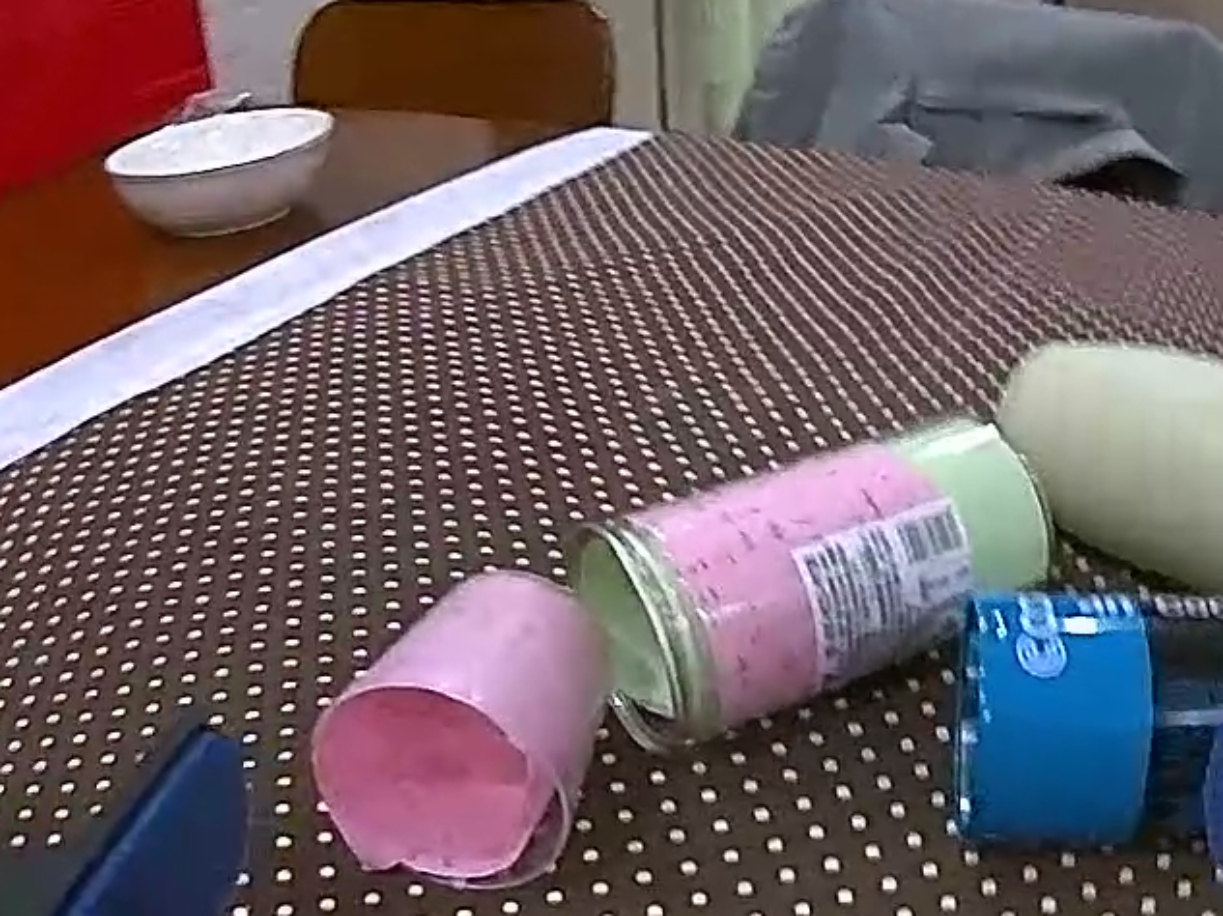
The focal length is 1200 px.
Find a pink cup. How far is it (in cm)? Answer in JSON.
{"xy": [449, 766], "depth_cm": 28.0}
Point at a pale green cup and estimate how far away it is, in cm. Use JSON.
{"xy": [1167, 460], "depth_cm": 35.9}
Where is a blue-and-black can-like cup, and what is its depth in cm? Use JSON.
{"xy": [1092, 706], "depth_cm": 25.8}
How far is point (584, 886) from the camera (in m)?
0.283
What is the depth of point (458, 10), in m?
1.199
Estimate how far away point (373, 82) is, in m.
1.218
